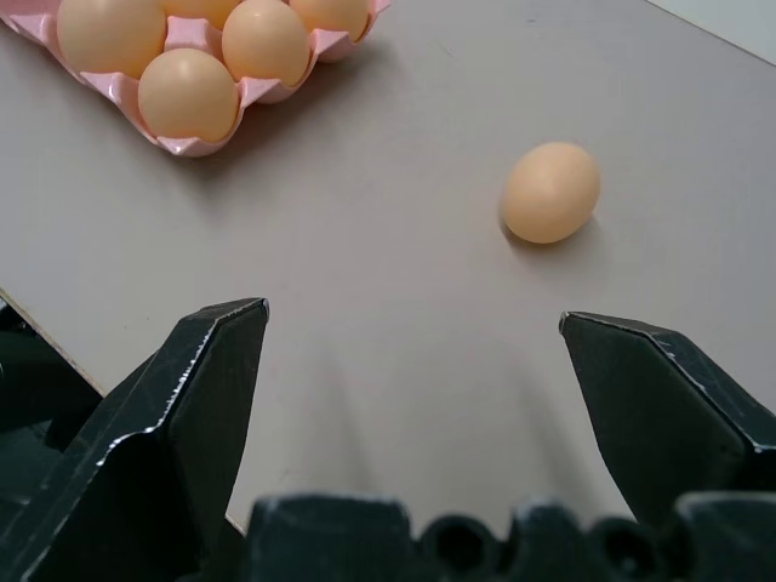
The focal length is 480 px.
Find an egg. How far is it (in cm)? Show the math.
Position in the image: (553, 187)
Edges: (535, 243), (568, 143)
Span in the image = √((568 − 535)² + (243 − 143)²) = 105 px
Physical span ≈ 4.3 cm
Distance = focal length × physical span / span in the image = 480 × 4.3 / 105 = 19.7 cm
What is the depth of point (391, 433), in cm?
16.0
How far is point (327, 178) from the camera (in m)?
0.22
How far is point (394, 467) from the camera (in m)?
0.15
